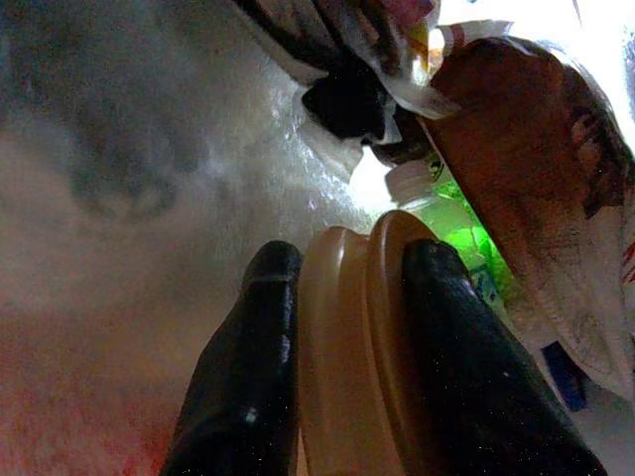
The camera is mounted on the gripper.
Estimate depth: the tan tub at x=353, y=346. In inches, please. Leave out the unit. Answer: 2.7
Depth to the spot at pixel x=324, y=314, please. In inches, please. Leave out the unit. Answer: 2.8
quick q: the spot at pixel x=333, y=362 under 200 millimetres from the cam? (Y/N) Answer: Y
